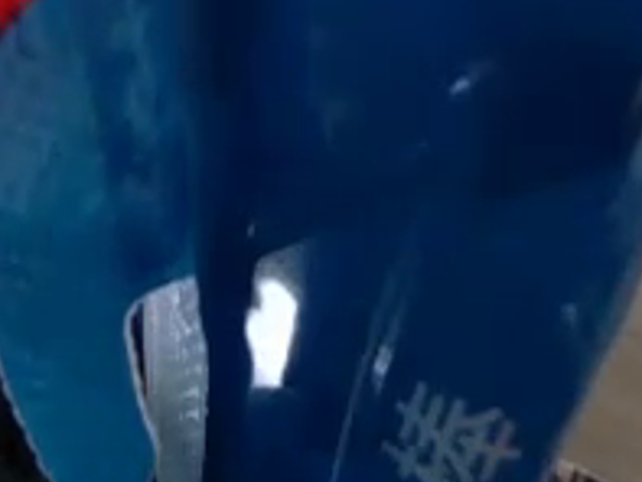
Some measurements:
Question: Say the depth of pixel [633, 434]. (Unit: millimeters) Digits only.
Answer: 347

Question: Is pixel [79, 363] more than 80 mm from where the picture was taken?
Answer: no

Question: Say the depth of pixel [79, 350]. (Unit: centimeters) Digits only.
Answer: 6.4

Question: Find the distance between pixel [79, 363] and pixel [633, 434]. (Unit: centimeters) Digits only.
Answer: 30.6

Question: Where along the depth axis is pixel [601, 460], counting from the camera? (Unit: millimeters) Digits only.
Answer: 353

